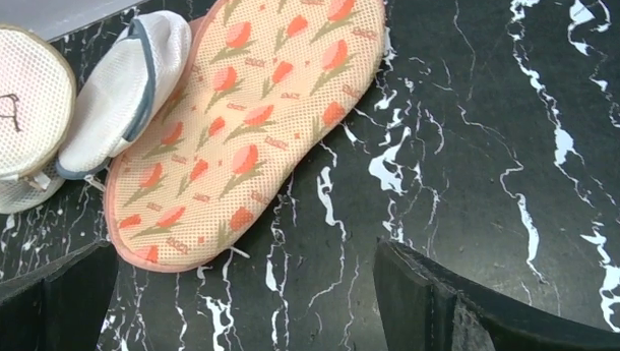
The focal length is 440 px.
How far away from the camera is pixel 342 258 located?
0.354 meters

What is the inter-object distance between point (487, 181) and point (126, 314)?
1.103 feet

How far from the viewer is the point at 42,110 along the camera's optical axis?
419 millimetres

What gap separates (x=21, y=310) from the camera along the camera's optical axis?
0.084 meters

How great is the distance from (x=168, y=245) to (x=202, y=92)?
159mm

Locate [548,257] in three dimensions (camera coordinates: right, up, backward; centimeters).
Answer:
(16.1, -5.6, -31.1)

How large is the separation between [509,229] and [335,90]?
17.0 cm

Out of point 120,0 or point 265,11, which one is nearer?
point 265,11

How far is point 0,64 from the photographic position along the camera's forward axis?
41.5cm

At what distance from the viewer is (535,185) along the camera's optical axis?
0.330 metres

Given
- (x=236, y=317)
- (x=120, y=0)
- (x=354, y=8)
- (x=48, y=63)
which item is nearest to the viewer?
(x=236, y=317)

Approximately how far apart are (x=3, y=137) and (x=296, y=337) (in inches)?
13.49

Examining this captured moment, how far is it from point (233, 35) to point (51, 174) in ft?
0.843

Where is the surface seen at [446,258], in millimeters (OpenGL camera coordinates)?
(99, -61, -331)

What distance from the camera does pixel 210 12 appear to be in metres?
0.438

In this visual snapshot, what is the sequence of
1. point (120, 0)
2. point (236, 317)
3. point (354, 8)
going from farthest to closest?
point (120, 0), point (354, 8), point (236, 317)

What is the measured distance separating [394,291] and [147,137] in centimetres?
36.1

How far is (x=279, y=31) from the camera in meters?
0.420

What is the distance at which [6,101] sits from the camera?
1.357 feet

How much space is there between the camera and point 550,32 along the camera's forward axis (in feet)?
1.198

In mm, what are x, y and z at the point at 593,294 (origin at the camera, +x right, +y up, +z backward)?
(182, -77, -296)

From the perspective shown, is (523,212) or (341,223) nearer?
(523,212)
